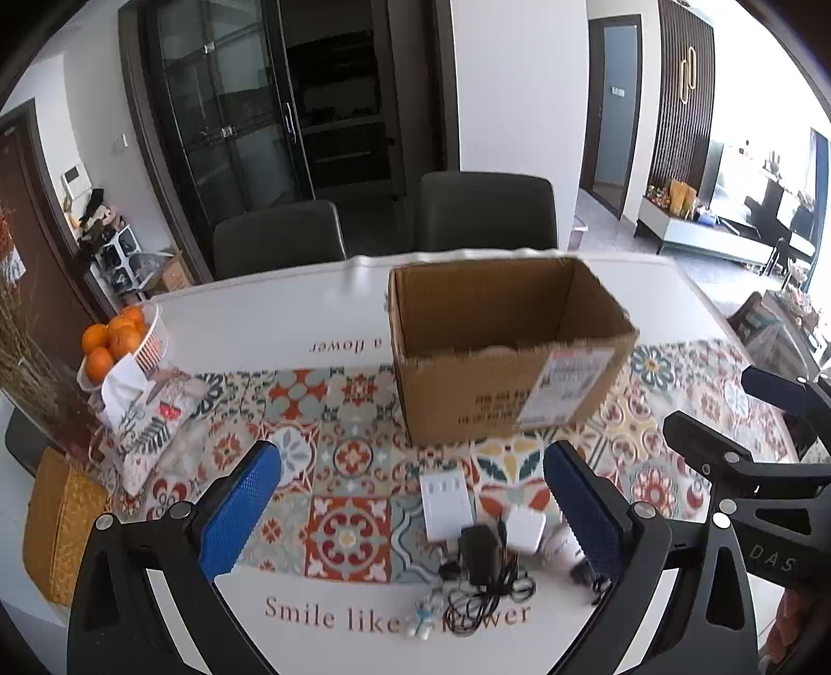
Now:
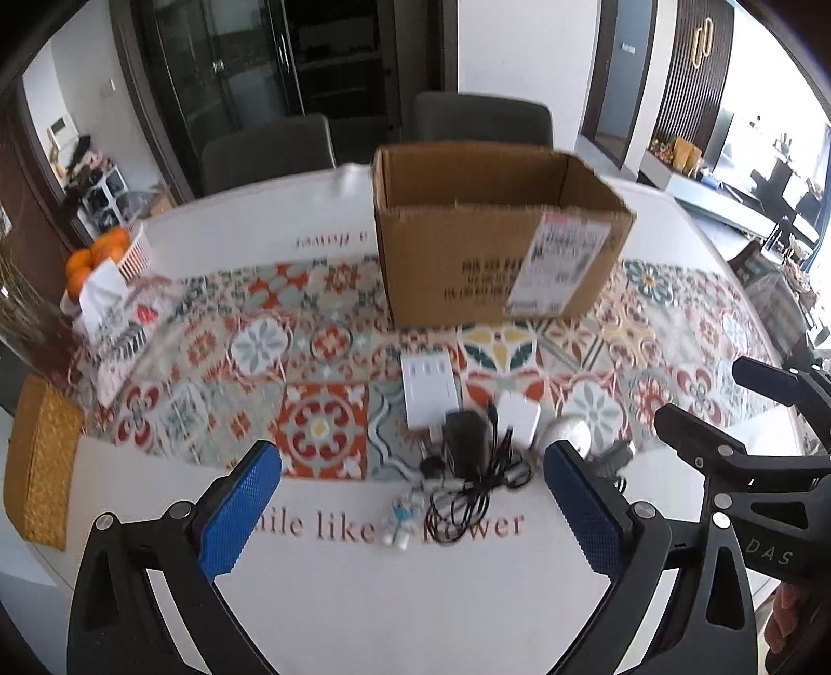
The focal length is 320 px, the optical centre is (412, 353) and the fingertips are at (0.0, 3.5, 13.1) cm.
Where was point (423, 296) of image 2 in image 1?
[438, 423]
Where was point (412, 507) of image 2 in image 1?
[432, 607]
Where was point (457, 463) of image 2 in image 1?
[472, 575]
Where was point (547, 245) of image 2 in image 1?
[554, 375]
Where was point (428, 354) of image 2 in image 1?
[444, 470]
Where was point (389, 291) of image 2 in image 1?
[406, 417]
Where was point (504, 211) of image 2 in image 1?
[514, 354]
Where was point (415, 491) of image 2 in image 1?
[435, 593]
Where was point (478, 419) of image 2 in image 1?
[490, 535]
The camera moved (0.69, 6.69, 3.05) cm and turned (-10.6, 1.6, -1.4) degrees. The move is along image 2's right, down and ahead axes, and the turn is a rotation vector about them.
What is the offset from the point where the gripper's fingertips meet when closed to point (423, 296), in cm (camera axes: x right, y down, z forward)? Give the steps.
Match in image 1: (438, 423)
Lens distortion: small
With the camera's turn undone = (438, 423) rotated by (10.6, -1.6, 1.4) degrees = (428, 363)
Shift in y = 363 − 296 = 67 px
Pixels from centre = 363 − 353 = 10 px
Depth = (focal length × move down − pixels from centre × move ahead) ÷ shift = (320 × 6.69 − 10 × 3.05) ÷ 67 = (2140.8 − 30.5) ÷ 67 = 2110.3 ÷ 67 = 31.5 cm
Right of the camera = (x − centre x) × depth ÷ focal length = (423 − 412) × 31.5 ÷ 320 = 1.1 cm
Down from the camera = (y − centre y) × depth ÷ focal length = (296 − 353) × 31.5 ÷ 320 = -5.6 cm
From the fingertips = (right, down, depth) − fingertips = (1.1, -5.6, 31.5) − (0.0, 3.5, 13.1) = (1.1, -9.1, 18.4) cm
Would closing now pinch that exact spot? no
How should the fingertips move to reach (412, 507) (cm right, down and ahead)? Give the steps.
Match in image 1: (432, 607)
Lens distortion: too large to triangulate
Depth by eye ≈ 23.9 cm
Right of the camera ≈ 0.0 cm
Down from the camera ≈ 12.5 cm
From the fingertips = (right, down, depth) − fingertips = (0.0, 12.5, 23.9) − (0.0, 3.5, 13.1) = (0.0, 9.0, 10.8) cm
Would closing now pinch that exact spot? no
